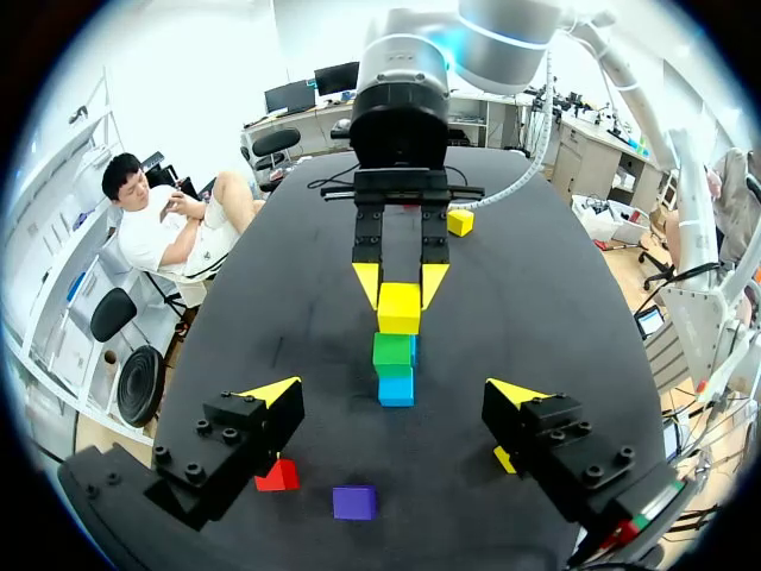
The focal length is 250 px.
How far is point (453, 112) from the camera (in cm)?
219.6
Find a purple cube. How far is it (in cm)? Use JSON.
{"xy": [352, 502], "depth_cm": 14.4}
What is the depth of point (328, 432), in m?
0.212
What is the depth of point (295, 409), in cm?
9.4
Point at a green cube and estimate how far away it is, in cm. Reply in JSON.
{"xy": [392, 350], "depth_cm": 20.1}
